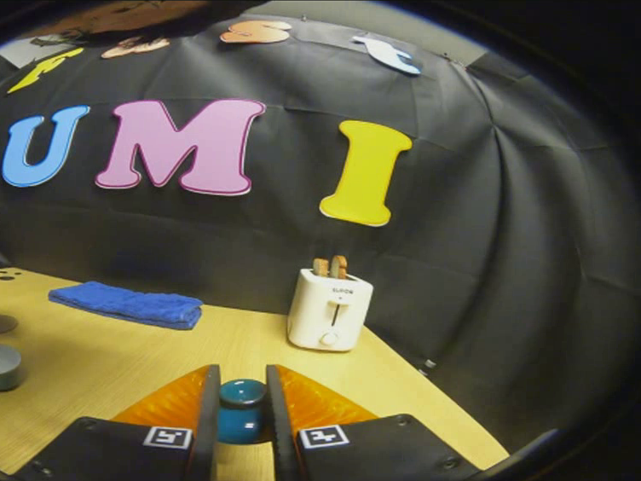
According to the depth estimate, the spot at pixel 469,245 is 649 millimetres from the camera.
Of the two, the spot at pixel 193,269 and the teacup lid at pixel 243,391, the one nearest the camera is the teacup lid at pixel 243,391.
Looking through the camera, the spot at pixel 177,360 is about 311 millimetres away.
